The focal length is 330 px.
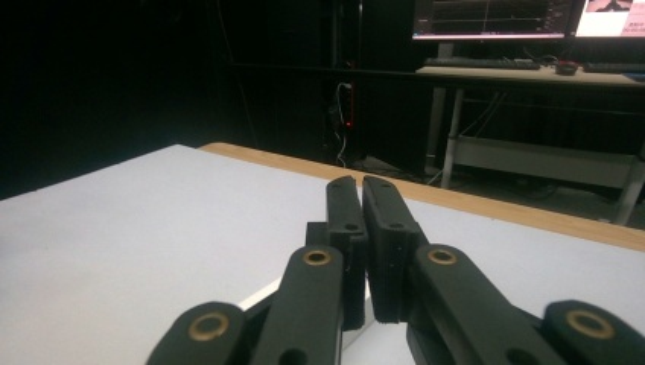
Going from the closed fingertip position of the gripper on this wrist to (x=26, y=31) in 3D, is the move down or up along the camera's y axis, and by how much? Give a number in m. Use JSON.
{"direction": "up", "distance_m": 0.425}

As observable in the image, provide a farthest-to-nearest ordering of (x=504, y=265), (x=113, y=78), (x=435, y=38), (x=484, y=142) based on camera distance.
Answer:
(x=484, y=142)
(x=435, y=38)
(x=113, y=78)
(x=504, y=265)

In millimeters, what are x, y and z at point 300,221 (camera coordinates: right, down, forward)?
(-27, 49, 418)

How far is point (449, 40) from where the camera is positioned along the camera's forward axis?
61.10 inches

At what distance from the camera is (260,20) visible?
5.019ft

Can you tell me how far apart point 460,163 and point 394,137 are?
490 mm

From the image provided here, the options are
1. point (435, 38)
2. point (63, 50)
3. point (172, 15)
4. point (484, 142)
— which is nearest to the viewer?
point (63, 50)

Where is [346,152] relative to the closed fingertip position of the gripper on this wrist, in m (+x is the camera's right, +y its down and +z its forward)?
(0.155, -0.207, 2.146)

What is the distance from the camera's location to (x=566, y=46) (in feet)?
4.589

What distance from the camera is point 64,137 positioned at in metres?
1.031

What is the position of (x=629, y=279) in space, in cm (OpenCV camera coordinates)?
(29.6, 9.3, 31.7)

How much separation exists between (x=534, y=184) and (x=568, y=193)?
0.617ft

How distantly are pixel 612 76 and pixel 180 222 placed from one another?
4.487ft

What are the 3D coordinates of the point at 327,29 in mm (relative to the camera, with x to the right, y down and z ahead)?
(29, -769, 1660)

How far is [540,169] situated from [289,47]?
4.619 feet

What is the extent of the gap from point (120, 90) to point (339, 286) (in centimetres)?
133.9

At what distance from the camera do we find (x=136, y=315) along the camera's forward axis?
276 mm

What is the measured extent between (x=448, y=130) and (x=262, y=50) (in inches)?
45.98

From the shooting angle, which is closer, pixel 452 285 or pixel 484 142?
pixel 452 285

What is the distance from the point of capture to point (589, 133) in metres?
1.688

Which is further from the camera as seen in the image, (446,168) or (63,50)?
(446,168)

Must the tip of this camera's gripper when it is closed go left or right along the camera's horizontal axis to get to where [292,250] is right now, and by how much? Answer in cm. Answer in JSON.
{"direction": "left", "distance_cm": 4.1}

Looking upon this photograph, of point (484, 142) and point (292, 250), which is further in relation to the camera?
point (484, 142)

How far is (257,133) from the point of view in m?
1.656

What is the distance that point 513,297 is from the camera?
29.5 centimetres

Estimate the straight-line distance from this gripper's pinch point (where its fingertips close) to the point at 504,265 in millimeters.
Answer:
297

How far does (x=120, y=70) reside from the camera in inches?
44.55
